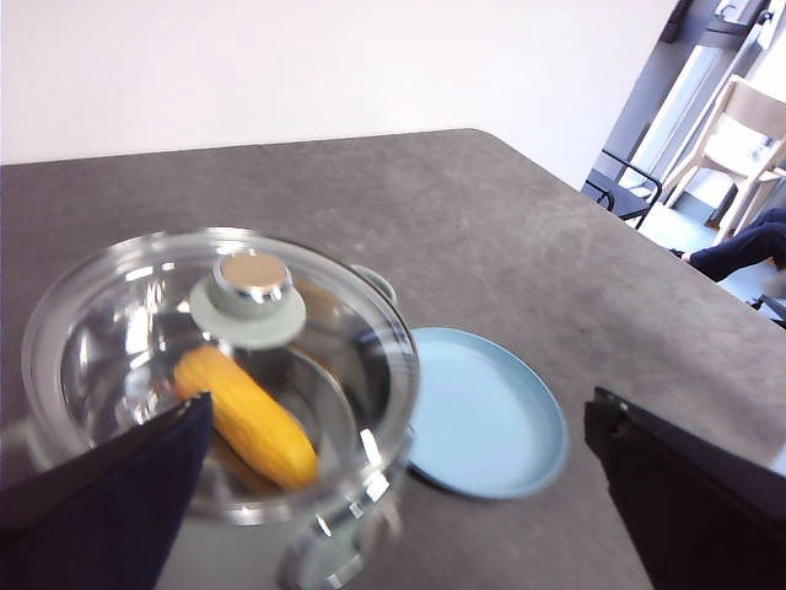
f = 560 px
Is the strip of image to the left of the lidded steamer near 251,302 narrower than the strip to its right? Answer: yes
Which direction, right or left, in the camera's frame, would you tell someone to slide the gripper so it sits level with the corn near 245,417 side to side? Answer: left
A vertical line starts at the photo's centre and slides sideways. To cross the corn near 245,417 before reaching a side edge, which way should it slide, left or right? Answer: left
Treated as a south-up map, would the lidded steamer near 251,302 lie to the north of the corn near 245,417? Answer: no
